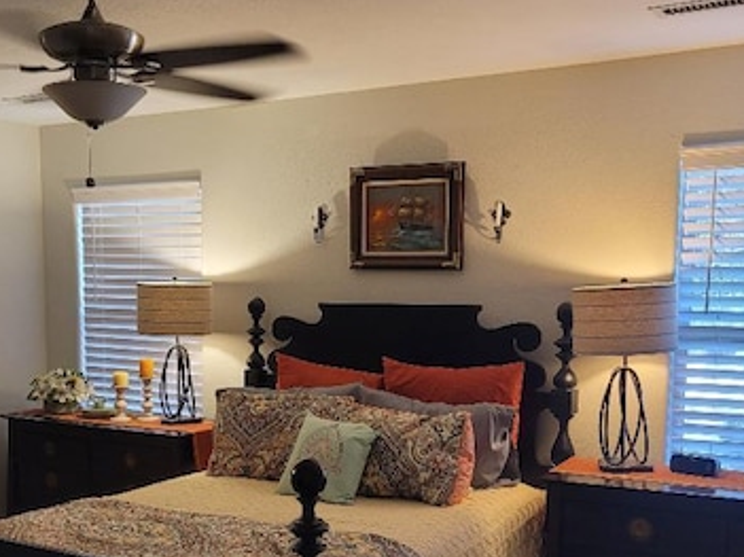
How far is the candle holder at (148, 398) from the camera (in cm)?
517.6
